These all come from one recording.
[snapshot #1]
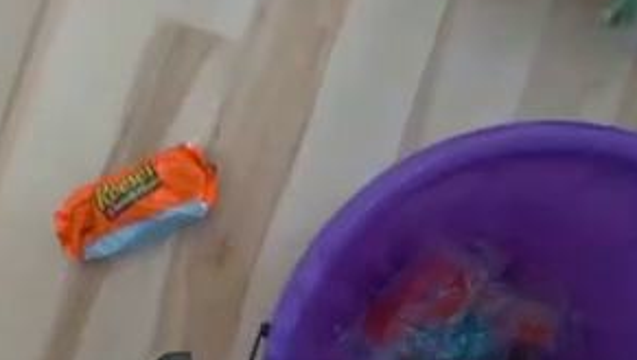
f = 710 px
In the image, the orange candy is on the left.
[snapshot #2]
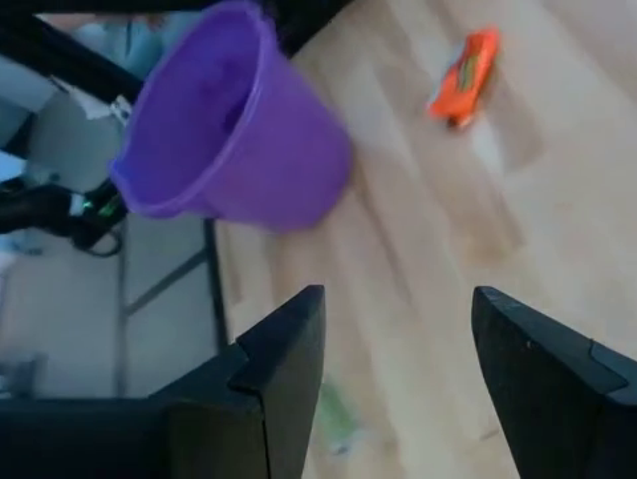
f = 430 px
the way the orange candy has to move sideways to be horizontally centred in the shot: left.
